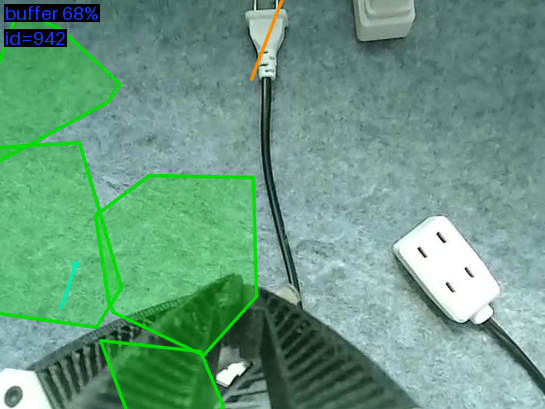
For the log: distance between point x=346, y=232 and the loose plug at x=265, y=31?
Around 99 mm.
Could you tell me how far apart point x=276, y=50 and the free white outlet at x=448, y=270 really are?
Around 124 mm.
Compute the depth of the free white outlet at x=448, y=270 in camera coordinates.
Around 189 mm.
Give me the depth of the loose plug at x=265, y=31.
Around 205 mm.
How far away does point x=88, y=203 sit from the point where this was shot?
Around 221 mm.
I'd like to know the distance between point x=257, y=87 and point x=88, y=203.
Around 99 mm.
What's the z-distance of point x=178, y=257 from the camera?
Around 218 mm.
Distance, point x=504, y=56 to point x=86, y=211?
Around 208 mm.
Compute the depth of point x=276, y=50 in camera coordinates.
Around 209 mm.
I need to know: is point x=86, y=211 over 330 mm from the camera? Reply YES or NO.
NO.
